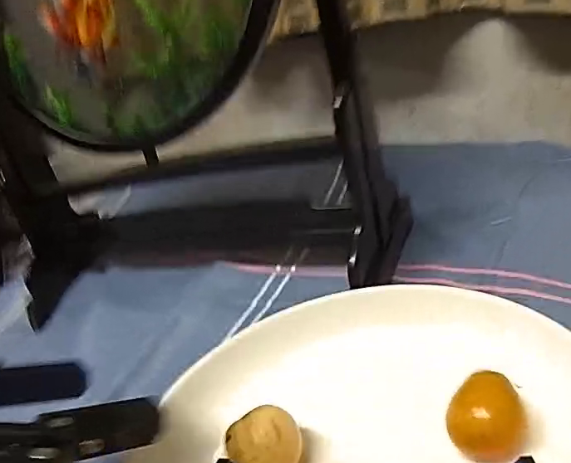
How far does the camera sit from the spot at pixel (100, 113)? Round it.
39 cm, roughly.
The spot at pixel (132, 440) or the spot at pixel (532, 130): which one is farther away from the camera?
The spot at pixel (532, 130).
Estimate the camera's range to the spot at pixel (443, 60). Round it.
Depth: 89 cm.
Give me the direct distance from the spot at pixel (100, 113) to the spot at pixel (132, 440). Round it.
Looks like 30 cm.
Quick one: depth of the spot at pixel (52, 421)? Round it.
The camera is 14 cm from the spot at pixel (52, 421).
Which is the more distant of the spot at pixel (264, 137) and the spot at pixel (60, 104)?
The farther one is the spot at pixel (264, 137).
